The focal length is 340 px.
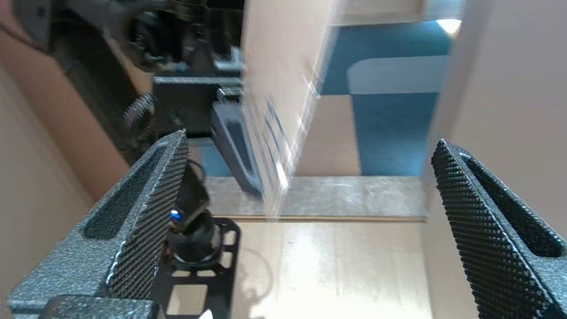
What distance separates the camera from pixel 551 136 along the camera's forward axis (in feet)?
1.551

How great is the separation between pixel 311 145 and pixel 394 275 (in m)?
0.782

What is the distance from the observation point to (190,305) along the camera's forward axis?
56.7 cm

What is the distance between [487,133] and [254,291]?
86.9 cm

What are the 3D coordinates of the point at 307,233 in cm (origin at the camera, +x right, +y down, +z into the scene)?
(8.8, 28.6, 131.4)

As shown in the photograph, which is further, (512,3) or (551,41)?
(512,3)

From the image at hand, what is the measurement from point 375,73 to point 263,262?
143.2cm

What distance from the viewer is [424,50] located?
2235 millimetres

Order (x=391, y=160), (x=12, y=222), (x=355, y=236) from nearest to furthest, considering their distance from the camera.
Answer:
1. (x=12, y=222)
2. (x=355, y=236)
3. (x=391, y=160)

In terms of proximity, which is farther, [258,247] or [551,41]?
[258,247]

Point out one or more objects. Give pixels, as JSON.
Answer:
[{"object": "sign", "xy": [278, 79]}]

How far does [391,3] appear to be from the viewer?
8.638ft

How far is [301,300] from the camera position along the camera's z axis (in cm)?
111.2

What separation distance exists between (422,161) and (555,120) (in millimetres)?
1039

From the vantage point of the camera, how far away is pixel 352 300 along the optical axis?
3.549 ft

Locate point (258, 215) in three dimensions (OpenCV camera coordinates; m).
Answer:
(-0.110, 0.229, 1.401)

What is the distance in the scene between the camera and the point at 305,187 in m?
1.502

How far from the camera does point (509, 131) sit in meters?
0.596
